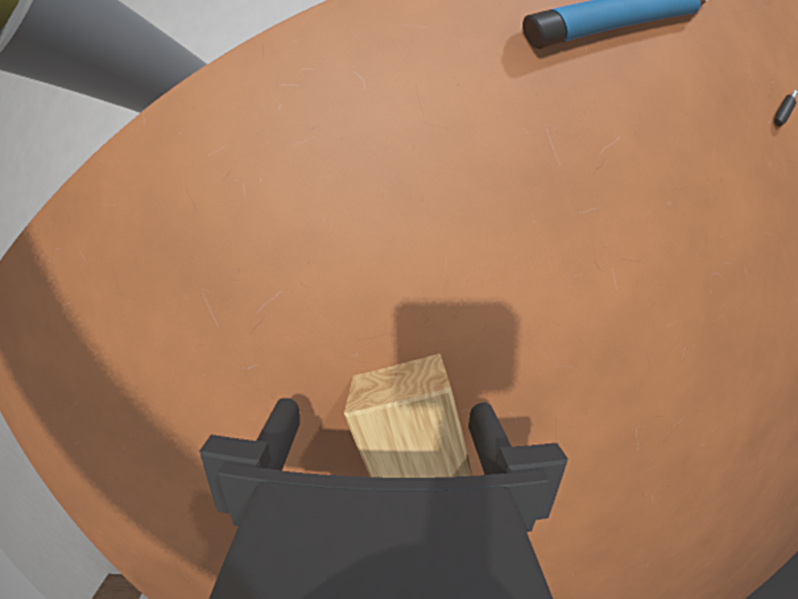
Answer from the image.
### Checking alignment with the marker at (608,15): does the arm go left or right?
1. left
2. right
2.

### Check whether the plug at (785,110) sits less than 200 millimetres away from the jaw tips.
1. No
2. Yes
1.

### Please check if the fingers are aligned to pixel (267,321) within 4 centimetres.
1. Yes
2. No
2.

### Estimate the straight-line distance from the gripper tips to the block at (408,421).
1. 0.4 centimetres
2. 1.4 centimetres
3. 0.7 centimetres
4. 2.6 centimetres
4.

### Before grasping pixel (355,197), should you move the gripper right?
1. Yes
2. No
2.

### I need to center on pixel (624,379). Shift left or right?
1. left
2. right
2.

